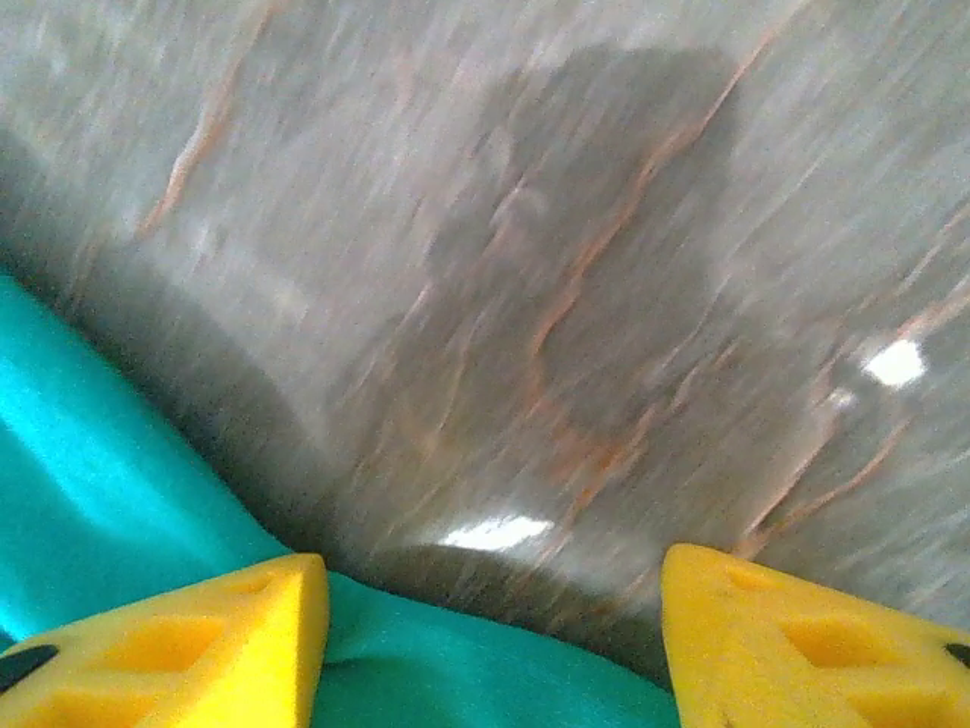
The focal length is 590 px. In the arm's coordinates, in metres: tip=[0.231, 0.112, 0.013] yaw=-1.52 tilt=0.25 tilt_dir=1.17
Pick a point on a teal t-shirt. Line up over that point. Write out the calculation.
Teal t-shirt: pixel (115, 516)
Where the gripper would land: (496, 574)
Offset right in the image ≈ -0.058 m
Offset up in the image ≈ 0.011 m
Image right, in the arm's axes = (cos(yaw), sin(yaw)) = (cos(-1.52), sin(-1.52)) = (0.051, -0.999)
Image up, in the arm's axes = (-sin(yaw), cos(yaw)) = (0.999, 0.051)
Move = offset right * image right + offset up * image up = -0.058 * (0.051, -0.999) + 0.011 * (0.999, 0.051) = (0.008, 0.059) m
New position = tip + move = (0.231, 0.112) + (0.008, 0.059) = (0.239, 0.171) m
Length of the move = sqrt(0.008^2 + 0.059^2) = 0.060 m
Lined up to begin with (within 0.02 m)? 0.060 >= 0.02, so no
